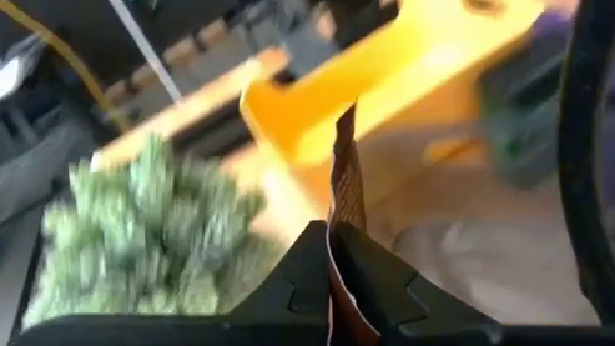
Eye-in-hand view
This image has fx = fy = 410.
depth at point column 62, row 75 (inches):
74.5
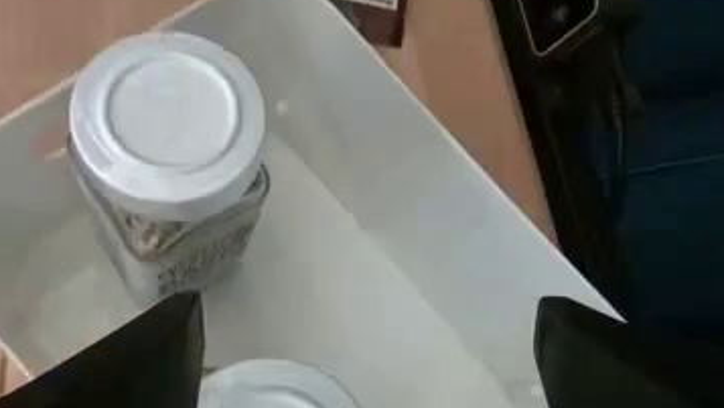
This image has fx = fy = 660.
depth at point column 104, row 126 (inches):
5.6
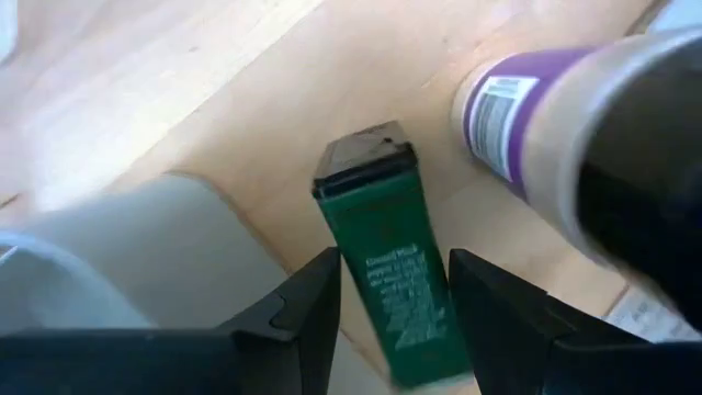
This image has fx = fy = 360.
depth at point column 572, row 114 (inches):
2.6
